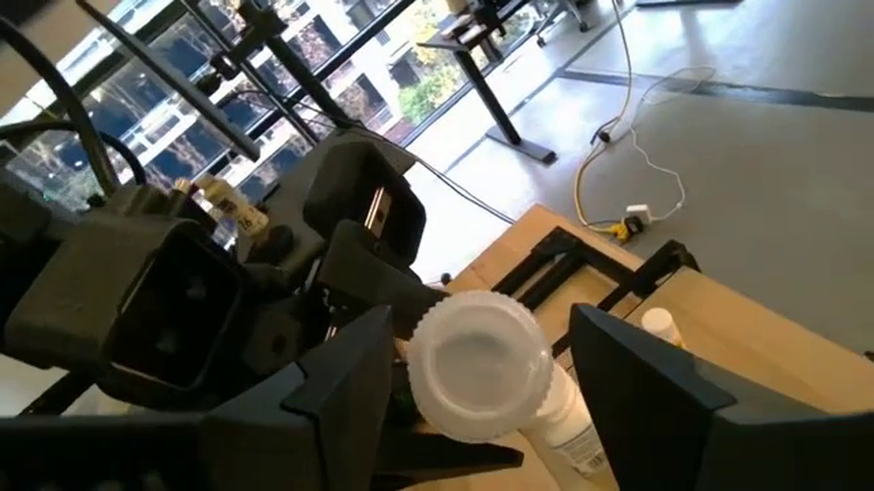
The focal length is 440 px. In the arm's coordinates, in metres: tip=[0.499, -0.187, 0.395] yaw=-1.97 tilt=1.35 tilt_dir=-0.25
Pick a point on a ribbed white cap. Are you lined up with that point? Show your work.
Ribbed white cap: at (477, 367)
Spot straight below the gripper: (489, 321)
Gap right in the image ≈ -0.003 m
Gap up in the image ≈ -0.013 m
Image right, in the arm's axes = (cos(yaw), sin(yaw)) = (cos(-1.97), sin(-1.97)) = (-0.389, -0.921)
Image up, in the arm's axes = (-sin(yaw), cos(yaw)) = (0.921, -0.389)
Move = gap right · image right + gap up · image up = -0.003 · (-0.389, -0.921) + (-0.013) · (0.921, -0.389) = (-0.011, 0.008) m
Goal = tip + move = (0.499, -0.187) + (-0.011, 0.008) = (0.488, -0.179) m
Length of the move = √((-0.011)² + 0.008²) = 0.014 m
Lined up (within 0.02 m)? 0.014 < 0.02, so yes
